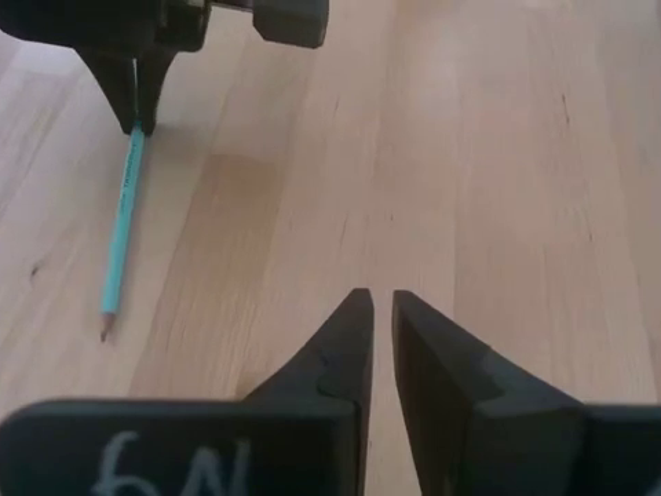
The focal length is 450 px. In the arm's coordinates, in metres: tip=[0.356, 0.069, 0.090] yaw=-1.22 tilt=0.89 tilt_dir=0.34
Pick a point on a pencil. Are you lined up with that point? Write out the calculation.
Pencil: pixel (112, 294)
Spot straight below the gripper: (359, 400)
Gap right in the image ≈ -0.115 m
Gap up in the image ≈ 0.045 m
Image right, in the arm's axes = (cos(yaw), sin(yaw)) = (cos(-1.22), sin(-1.22)) = (0.344, -0.939)
Image up, in the arm's axes = (-sin(yaw), cos(yaw)) = (0.939, 0.344)
Move = gap right × image right + gap up × image up = -0.115 × (0.344, -0.939) + 0.045 × (0.939, 0.344) = (0.003, 0.123) m
Goal = tip + move = (0.356, 0.069) + (0.003, 0.123) = (0.359, 0.192) m
Length of the move = √(0.003² + 0.123²) = 0.123 m
Lined up (within 0.02 m)? 0.123 ≥ 0.02, so no
